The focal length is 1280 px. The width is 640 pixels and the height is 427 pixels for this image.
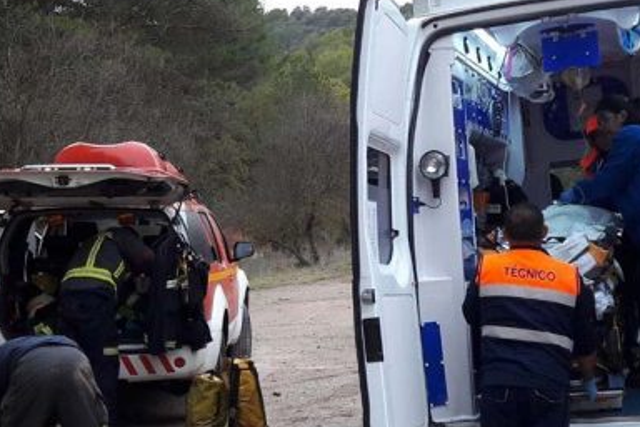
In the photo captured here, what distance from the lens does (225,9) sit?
112 ft

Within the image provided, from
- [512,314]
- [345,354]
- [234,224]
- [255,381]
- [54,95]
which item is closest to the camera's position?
[512,314]

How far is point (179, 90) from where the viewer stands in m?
34.4

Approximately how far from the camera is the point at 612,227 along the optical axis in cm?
685

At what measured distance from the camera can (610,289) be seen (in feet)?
22.1

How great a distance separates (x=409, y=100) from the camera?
19.4 feet

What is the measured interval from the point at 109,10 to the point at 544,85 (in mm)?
22864

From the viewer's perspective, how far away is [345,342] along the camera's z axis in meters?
15.5

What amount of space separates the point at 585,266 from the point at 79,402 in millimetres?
2713

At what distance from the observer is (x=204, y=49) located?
35.0 metres

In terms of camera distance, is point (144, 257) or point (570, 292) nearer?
point (570, 292)

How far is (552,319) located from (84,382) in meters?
2.65

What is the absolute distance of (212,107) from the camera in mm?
36538

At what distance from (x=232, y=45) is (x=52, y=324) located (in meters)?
27.4

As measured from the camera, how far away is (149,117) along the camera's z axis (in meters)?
29.1

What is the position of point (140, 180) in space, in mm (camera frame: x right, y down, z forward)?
(-1220, -222, 8755)

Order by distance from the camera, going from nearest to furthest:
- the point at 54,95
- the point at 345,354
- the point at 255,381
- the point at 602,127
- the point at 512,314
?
the point at 512,314
the point at 602,127
the point at 255,381
the point at 345,354
the point at 54,95

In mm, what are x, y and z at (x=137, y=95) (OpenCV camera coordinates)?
(-4042, -2604, 28462)

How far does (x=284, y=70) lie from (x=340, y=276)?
16354 mm

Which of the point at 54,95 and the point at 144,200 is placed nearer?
the point at 144,200

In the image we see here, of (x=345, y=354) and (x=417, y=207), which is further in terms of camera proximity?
(x=345, y=354)

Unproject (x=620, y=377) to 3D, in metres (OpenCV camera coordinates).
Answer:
(1.61, 0.88, 6.86)

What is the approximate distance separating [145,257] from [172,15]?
24768 mm
